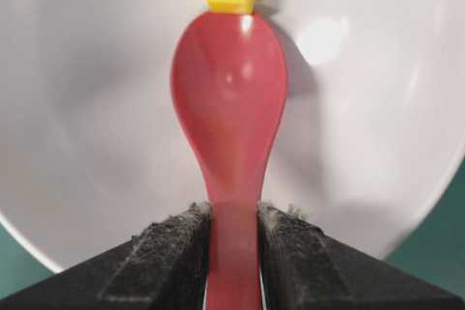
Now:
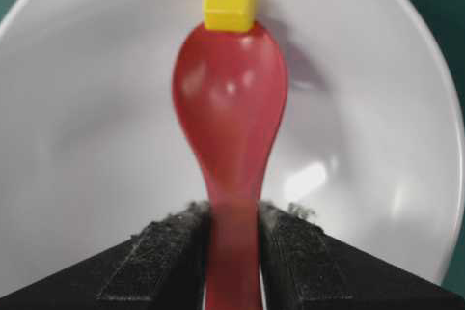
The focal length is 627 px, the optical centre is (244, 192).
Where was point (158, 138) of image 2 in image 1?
[153, 13]
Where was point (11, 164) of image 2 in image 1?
out of view
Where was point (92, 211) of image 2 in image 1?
[82, 94]
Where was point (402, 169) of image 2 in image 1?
[423, 39]
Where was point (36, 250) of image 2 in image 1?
[23, 134]
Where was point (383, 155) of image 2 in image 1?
[402, 26]
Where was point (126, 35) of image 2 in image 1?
out of view
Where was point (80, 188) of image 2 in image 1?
[69, 68]
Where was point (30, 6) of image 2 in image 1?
out of view
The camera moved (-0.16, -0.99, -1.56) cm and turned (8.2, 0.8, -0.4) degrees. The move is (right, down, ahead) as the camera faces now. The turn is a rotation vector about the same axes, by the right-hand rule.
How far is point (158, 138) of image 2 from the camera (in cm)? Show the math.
In image 1: (153, 13)
Lens distortion: small
Corrected for the turn = (153, 13) rotated by (-8.2, -0.8, 0.4) degrees = (148, 106)
Parallax in y = 106 - 138 = -32 px
Pixels from centre = 106 - 192 = -86 px
Depth = (focal length * move down - pixels from centre * move ahead) / parallax = (627 * (-0.99) - (-86) * (-1.56)) / (-32) = (-620.73 - 134.16) / (-32) = -754.89 / (-32) = 23.6 cm
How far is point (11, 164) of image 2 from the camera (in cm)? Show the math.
In image 1: out of view, so can't triangulate
Estimated depth ≈ 20.0 cm
